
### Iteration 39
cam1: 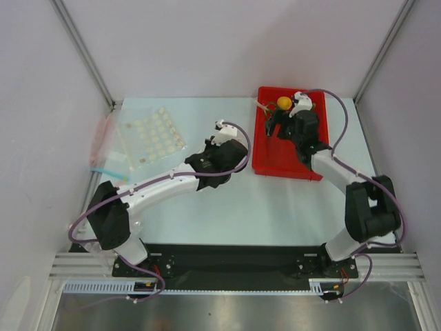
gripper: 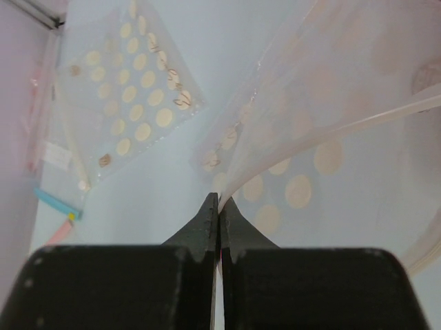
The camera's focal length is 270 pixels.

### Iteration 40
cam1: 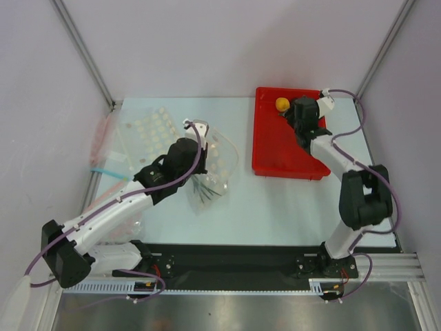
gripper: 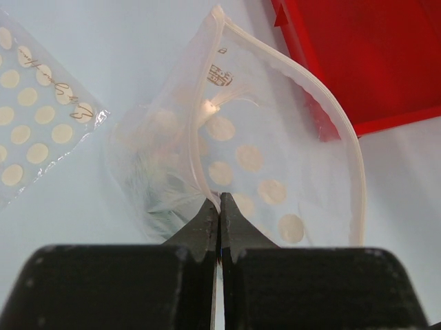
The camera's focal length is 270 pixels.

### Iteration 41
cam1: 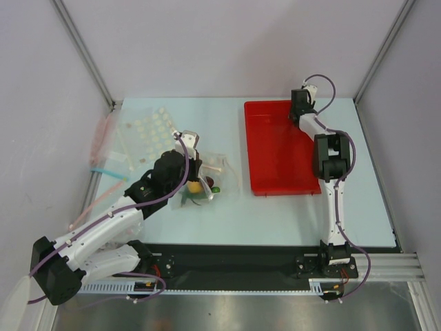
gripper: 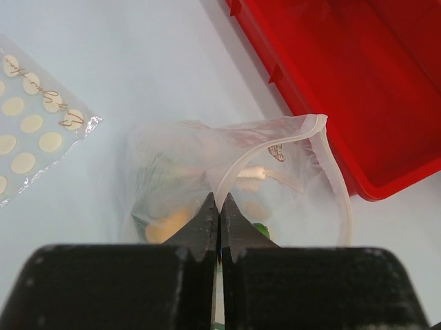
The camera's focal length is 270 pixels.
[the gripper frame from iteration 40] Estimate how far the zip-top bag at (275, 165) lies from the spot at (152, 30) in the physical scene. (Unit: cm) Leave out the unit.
28.8

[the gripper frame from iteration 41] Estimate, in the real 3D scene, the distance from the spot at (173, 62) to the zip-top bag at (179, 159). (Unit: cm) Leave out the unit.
16.6

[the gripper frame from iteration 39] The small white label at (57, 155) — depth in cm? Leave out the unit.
48.3

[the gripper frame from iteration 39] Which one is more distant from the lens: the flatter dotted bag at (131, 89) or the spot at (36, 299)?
flatter dotted bag at (131, 89)

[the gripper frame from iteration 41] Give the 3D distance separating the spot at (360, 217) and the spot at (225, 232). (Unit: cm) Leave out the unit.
33.6

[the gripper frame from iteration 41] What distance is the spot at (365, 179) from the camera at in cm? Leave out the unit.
30.0

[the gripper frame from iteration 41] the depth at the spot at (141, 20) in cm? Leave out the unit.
44.5

